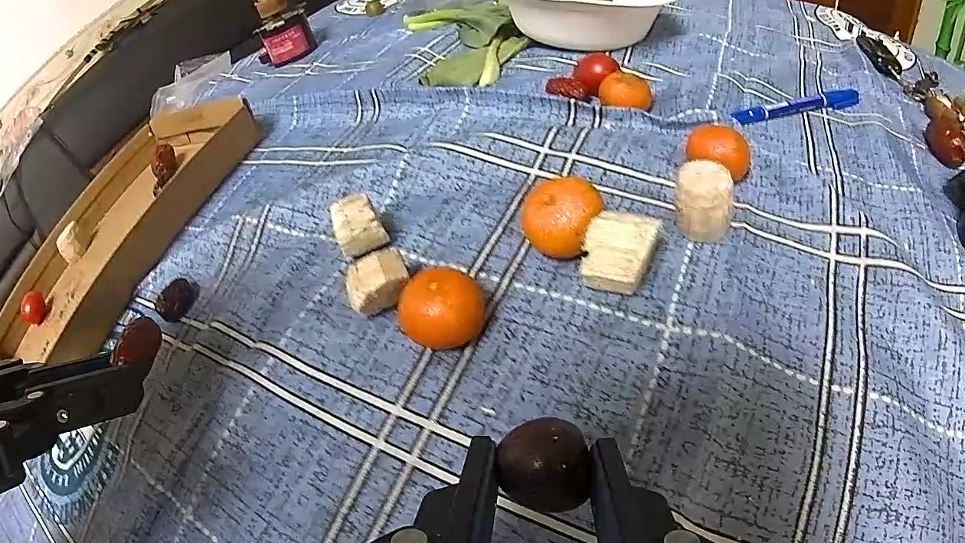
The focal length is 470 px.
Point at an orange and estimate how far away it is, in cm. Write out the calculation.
Pixel: (555, 213)
Edges: (540, 251), (577, 177)
Apparent span = √((577 - 540)² + (251 - 177)²) = 83 px
Physical span ≈ 3.6 cm
Depth = focal length × physical span / apparent span = 470 × 3.6 / 83 = 20.4 cm
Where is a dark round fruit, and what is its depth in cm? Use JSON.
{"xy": [543, 462], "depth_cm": 10.7}
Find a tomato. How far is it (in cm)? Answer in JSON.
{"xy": [593, 67], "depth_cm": 26.6}
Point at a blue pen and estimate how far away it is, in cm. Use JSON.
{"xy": [832, 99], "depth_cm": 25.9}
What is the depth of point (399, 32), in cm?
40.0
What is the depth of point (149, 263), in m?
0.24
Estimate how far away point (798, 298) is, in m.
0.18
